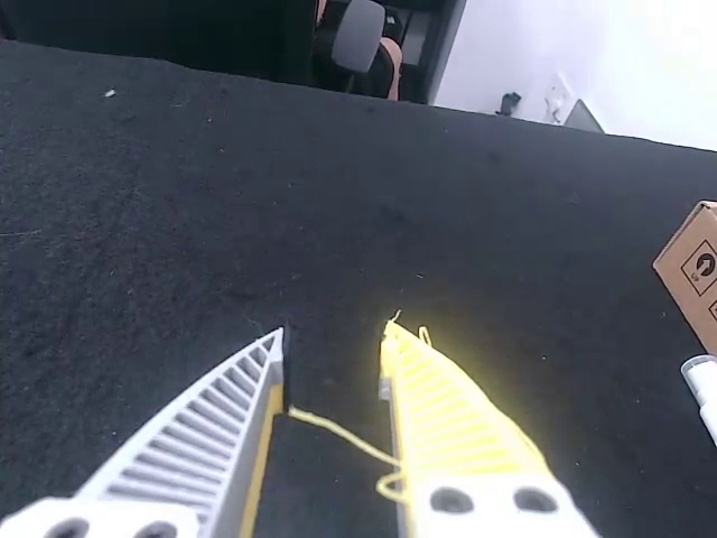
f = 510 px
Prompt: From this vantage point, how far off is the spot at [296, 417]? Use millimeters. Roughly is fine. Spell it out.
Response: two hundred fifteen millimetres

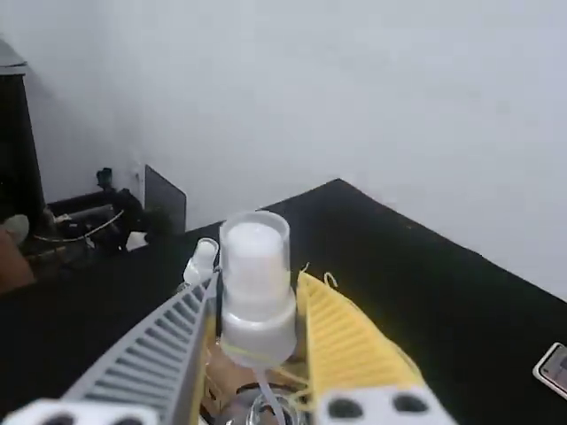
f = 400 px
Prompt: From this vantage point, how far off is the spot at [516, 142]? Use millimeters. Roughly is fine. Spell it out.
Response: five hundred sixty-seven millimetres

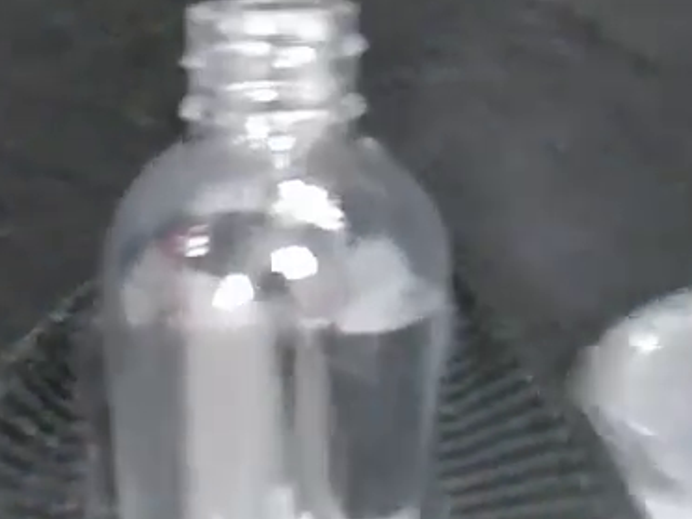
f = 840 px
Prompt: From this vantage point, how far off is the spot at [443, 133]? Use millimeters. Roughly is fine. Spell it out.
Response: one hundred twenty-one millimetres

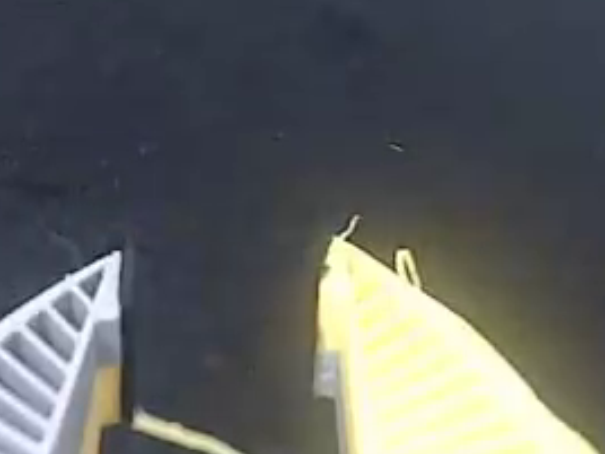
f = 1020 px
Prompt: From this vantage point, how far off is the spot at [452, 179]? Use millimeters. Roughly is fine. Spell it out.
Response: two hundred eighty-three millimetres

